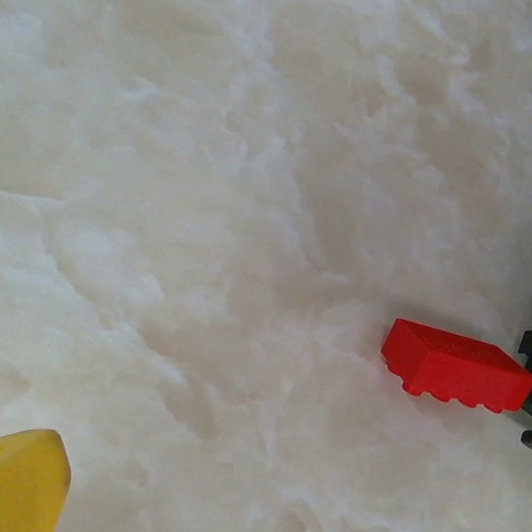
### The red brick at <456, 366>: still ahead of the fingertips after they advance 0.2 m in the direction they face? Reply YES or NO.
NO

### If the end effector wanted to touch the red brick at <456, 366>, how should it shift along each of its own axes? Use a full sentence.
The fingertips will meet the red brick at <456, 366> after a gripper-frame move of 0.062 m to the right, 0.054 m down and 0.103 m forward.

